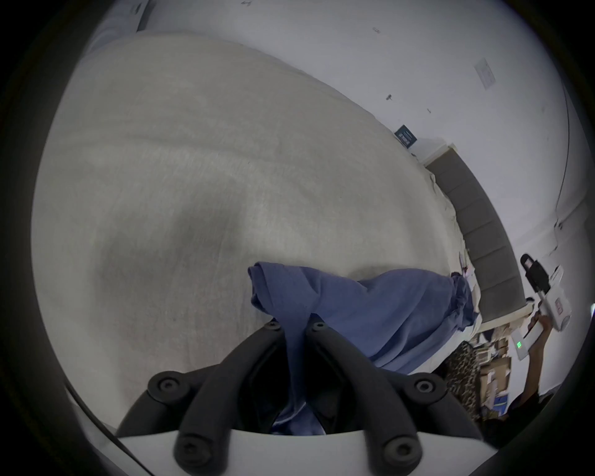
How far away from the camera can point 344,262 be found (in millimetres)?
187

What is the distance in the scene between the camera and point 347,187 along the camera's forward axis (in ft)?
0.823

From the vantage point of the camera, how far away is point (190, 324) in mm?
94

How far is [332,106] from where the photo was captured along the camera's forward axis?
42.1 centimetres

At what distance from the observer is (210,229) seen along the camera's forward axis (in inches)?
4.95

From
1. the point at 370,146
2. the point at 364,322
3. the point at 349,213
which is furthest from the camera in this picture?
the point at 370,146

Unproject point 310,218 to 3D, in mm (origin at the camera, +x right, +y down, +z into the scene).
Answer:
(14, -21, 186)

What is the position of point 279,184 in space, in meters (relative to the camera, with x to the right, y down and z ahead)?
(-0.020, -0.057, 0.181)

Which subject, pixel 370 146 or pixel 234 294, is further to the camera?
pixel 370 146

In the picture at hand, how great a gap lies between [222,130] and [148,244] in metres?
0.153

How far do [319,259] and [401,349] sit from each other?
0.151 m

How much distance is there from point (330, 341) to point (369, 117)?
3.321ft

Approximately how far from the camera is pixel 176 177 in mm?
123

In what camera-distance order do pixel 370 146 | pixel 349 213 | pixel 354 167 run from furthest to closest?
pixel 370 146 > pixel 354 167 > pixel 349 213

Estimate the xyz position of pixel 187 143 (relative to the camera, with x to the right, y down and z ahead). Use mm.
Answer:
(-113, -98, 140)

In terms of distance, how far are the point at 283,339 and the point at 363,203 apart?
0.781 ft

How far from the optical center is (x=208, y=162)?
0.145 m

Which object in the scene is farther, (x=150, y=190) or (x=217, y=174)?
(x=217, y=174)

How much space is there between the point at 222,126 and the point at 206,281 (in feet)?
0.584

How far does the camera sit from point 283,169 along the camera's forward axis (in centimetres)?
19.3

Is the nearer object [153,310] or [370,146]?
[153,310]

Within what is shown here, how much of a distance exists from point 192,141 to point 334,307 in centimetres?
20.9

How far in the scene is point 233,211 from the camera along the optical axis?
14.2cm
